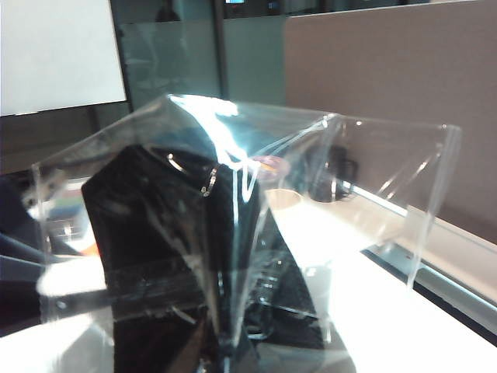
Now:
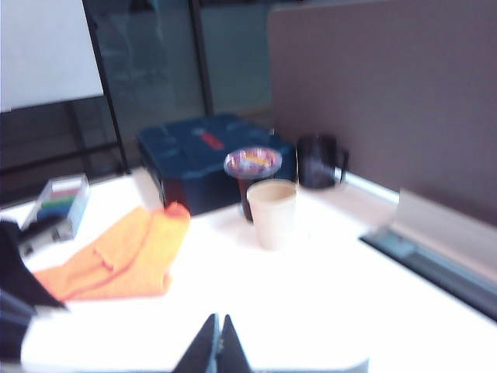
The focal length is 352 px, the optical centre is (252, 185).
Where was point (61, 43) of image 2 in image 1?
[88, 49]
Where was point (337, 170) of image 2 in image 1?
[346, 181]
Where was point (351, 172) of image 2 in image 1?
[360, 184]
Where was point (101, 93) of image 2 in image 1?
[123, 99]
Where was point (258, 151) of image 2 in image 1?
[267, 158]
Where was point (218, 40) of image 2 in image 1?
[240, 53]
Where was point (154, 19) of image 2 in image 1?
[180, 29]
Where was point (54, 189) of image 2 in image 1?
[68, 188]
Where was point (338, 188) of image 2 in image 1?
[346, 199]
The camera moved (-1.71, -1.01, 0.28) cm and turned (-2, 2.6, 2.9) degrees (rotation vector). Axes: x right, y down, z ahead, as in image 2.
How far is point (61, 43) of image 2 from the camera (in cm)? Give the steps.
Same point in image 1: (88, 49)
Lens distortion: small
Corrected for the turn = (88, 49) rotated by (2, -2.6, -2.9) degrees = (58, 41)
Parallax in x = 58 - 61 = -3 px, too small to triangulate
Depth ~ 201.9 cm
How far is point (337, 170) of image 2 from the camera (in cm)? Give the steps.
Same point in image 1: (346, 181)
Lens distortion: small
Corrected for the turn = (346, 181) rotated by (2, -2.6, -2.9) degrees = (329, 165)
Parallax in x = 329 - 337 = -8 px, too small to triangulate
Depth ~ 72.3 cm
